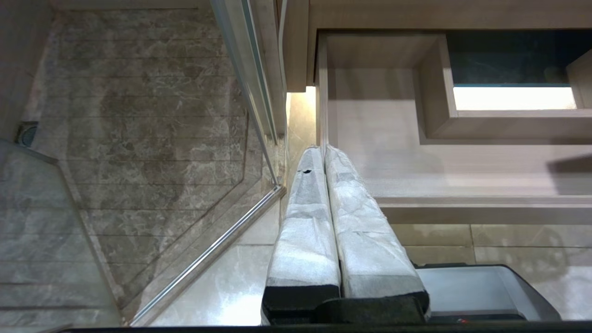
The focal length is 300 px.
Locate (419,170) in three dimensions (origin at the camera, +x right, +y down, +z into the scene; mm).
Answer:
(285, 2, 693)

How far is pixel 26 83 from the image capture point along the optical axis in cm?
96.4

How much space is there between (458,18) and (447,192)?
360 millimetres

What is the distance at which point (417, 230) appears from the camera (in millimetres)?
887

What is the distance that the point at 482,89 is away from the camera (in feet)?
2.529

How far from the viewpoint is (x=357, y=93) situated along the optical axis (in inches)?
28.94

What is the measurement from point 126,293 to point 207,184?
358 millimetres

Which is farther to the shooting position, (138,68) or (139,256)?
(138,68)

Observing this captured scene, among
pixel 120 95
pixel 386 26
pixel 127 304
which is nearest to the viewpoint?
pixel 386 26

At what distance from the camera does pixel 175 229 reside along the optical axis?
2.774ft

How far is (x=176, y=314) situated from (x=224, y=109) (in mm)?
612

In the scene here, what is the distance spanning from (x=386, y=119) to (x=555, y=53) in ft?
1.648

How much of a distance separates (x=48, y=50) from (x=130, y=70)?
0.296m

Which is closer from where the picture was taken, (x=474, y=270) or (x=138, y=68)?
(x=474, y=270)

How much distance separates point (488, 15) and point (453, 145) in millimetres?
277

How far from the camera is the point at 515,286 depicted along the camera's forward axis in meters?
0.638

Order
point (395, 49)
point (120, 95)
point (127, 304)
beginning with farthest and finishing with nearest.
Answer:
point (120, 95), point (127, 304), point (395, 49)

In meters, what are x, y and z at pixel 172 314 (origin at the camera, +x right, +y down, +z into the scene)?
(-0.329, 0.384, 0.792)

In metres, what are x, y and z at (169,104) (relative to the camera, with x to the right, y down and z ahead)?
(-0.410, -0.211, 0.967)

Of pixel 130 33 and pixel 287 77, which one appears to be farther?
pixel 130 33

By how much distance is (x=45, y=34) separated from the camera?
1.023 metres

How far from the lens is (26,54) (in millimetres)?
966

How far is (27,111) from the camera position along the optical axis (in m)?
0.951
